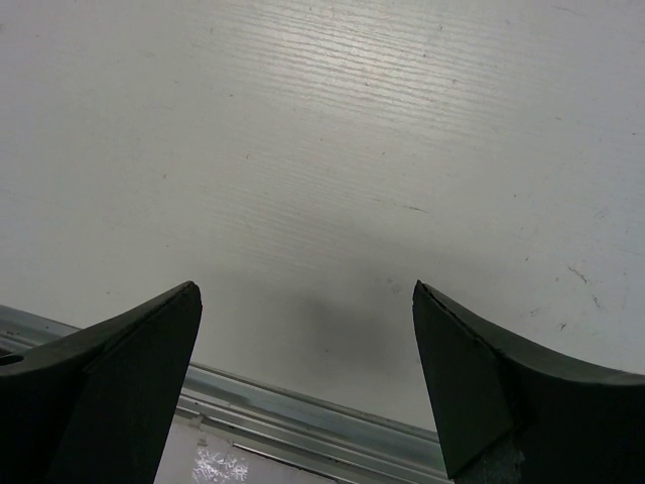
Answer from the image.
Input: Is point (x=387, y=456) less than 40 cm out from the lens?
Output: yes
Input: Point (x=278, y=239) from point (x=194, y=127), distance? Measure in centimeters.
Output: about 9.3 cm
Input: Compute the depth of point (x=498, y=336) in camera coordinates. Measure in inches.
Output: about 3.7 in
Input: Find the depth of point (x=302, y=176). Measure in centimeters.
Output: about 26.1 cm
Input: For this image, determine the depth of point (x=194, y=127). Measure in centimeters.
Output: about 26.2 cm
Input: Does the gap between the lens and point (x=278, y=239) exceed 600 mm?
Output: no
